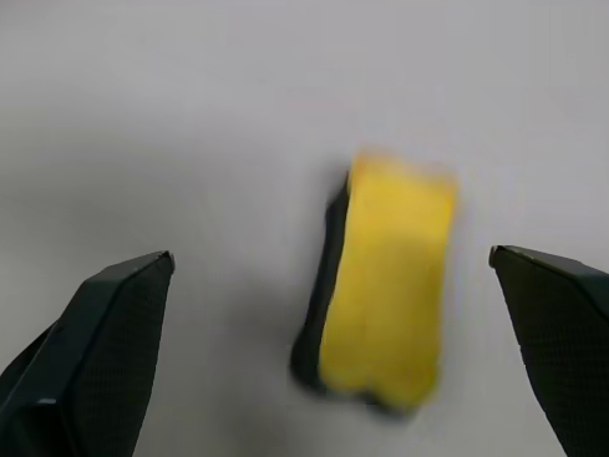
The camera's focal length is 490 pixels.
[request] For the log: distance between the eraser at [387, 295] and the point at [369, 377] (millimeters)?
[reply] 25 mm
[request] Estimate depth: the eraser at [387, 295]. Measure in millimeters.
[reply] 148 mm
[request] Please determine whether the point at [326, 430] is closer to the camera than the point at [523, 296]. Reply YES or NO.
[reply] NO
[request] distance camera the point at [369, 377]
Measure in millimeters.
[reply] 136 mm
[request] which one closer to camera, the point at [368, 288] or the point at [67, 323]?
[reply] the point at [67, 323]
